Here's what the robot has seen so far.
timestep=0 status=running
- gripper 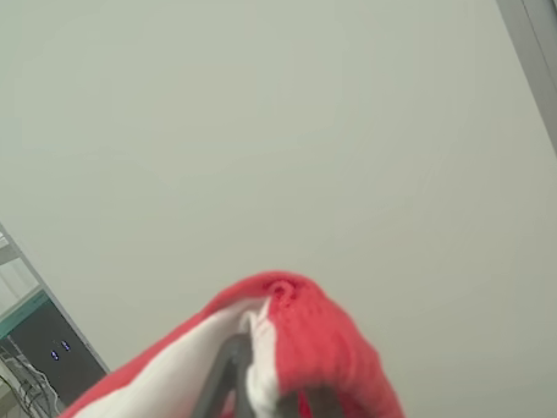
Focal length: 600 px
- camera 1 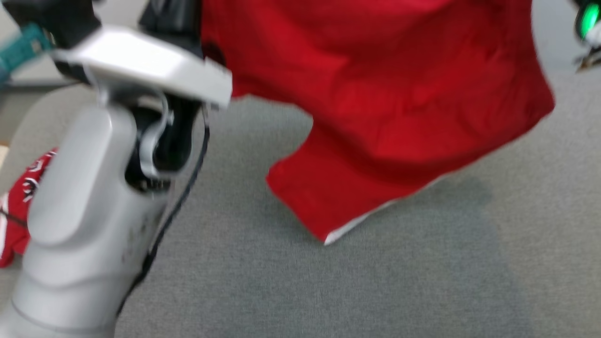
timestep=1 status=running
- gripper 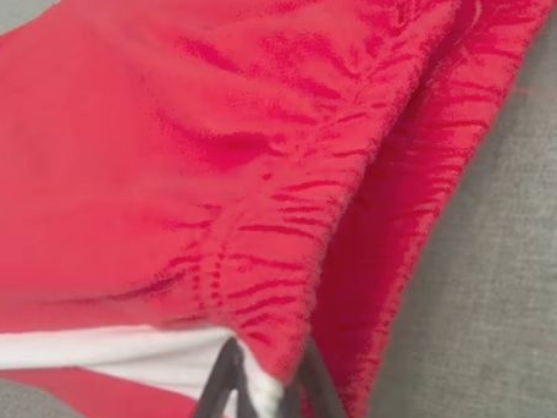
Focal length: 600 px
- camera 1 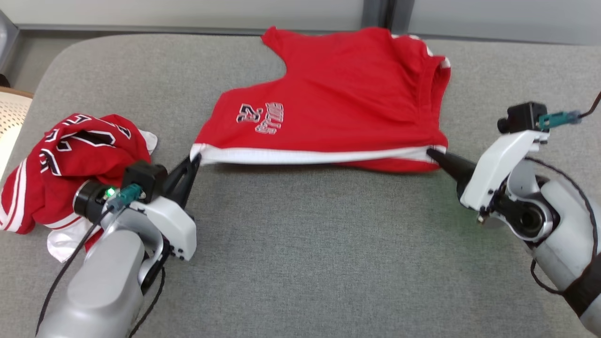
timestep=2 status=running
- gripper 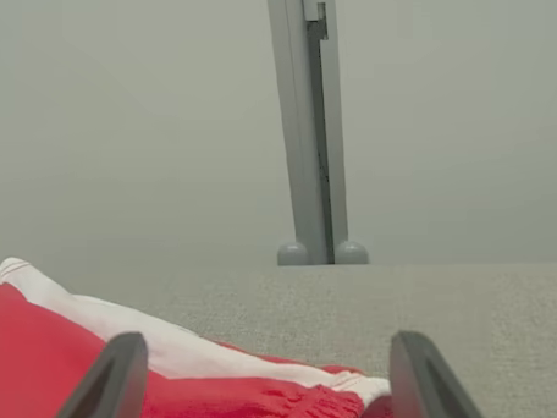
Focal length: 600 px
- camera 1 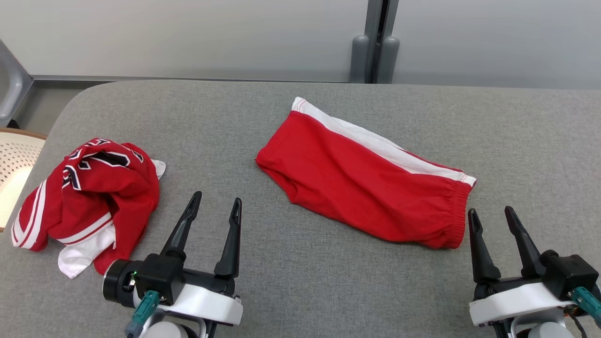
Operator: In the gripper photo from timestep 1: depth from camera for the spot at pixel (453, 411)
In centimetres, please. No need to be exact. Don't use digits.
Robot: Twelve centimetres.
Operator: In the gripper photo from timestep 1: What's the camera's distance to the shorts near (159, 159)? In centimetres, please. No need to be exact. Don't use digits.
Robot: Seventeen centimetres.
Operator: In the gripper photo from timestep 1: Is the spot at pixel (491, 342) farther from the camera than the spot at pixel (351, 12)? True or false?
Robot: False.
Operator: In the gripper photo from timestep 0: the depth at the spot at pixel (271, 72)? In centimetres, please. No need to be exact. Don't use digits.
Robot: Sixty-five centimetres.
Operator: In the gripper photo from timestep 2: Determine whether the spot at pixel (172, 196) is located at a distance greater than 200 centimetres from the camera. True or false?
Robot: False.
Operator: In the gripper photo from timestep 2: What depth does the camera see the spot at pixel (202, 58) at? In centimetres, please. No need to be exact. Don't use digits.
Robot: Sixty-seven centimetres.
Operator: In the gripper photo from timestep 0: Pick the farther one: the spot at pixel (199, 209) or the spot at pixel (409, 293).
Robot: The spot at pixel (199, 209).
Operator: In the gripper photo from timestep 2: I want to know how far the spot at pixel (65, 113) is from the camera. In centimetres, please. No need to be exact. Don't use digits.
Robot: Seventy-two centimetres.
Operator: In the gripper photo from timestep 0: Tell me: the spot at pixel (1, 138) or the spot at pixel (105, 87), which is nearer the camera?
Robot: The spot at pixel (105, 87).
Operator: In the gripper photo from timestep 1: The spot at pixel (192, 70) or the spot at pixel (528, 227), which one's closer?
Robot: The spot at pixel (528, 227).
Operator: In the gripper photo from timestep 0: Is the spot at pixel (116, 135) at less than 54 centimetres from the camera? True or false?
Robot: False.
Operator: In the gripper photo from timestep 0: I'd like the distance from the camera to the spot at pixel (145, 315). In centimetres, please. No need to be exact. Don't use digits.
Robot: One hundred centimetres.
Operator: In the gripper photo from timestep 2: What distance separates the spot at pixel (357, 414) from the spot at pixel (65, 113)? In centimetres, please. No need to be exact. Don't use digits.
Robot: Sixty-three centimetres.
